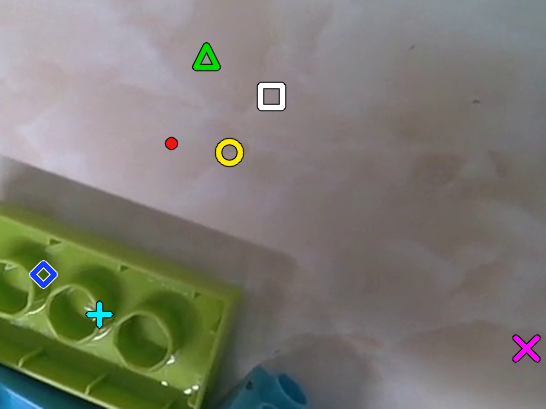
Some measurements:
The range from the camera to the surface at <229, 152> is 12.7 cm.
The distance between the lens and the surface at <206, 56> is 12.6 cm.
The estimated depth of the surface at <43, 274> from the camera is 12.6 cm.
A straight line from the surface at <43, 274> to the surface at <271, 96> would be 6.1 cm long.
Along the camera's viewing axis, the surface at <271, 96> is 12.4 cm out.
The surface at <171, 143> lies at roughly 12.9 cm from the camera.
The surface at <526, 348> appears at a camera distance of 11.9 cm.
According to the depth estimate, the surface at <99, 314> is 12.0 cm from the camera.
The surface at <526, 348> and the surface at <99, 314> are 8.5 cm apart.
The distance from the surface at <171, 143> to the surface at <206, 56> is 2.0 cm.
